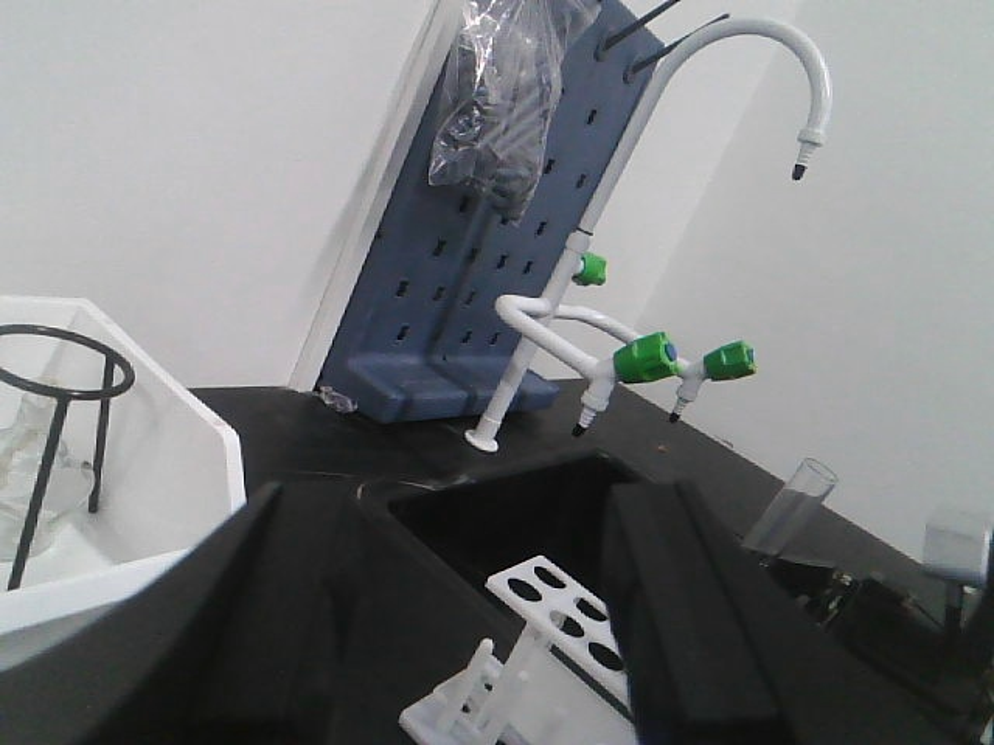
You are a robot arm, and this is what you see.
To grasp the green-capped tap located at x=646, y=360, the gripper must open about fifty-four millimetres.
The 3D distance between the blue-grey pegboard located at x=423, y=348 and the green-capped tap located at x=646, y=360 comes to three hundred fifty-five millimetres.
